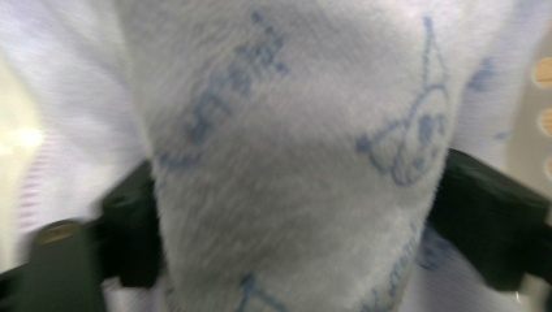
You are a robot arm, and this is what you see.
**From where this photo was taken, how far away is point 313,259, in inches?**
2.6 inches.

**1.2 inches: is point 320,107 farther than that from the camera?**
Yep.

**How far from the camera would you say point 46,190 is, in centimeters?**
8.6 centimeters.

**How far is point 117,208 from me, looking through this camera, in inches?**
2.5 inches.

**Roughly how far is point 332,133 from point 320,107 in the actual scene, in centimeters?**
0.6 centimeters.

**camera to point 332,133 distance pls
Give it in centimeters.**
6.2 centimeters.

